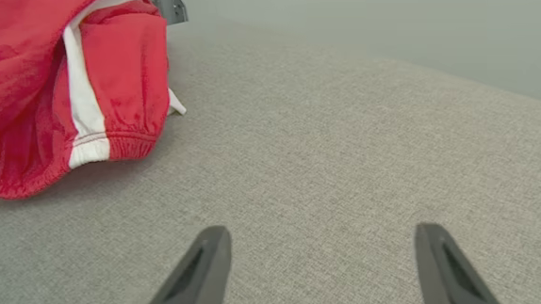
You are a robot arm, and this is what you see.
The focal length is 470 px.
> Work out how far the spot at pixel 285,116 is from the camera's viewpoint.
Approx. 37.4 cm.
> What's the distance from my viewpoint to the spot at pixel 421,52?
Approx. 77.3 cm.
> Is the spot at pixel 201,70 nearer than 61 cm to the camera or not?
Yes.
> Between the spot at pixel 520,174 and the spot at pixel 54,297, what's the distance?
Approx. 29.3 cm.
> Where along the depth axis is the spot at pixel 103,272, counting from the camera?
Approx. 26.0 cm.
> I'm trying to tell which is farther from the camera, the spot at pixel 54,297 or the spot at pixel 520,174.
The spot at pixel 520,174.
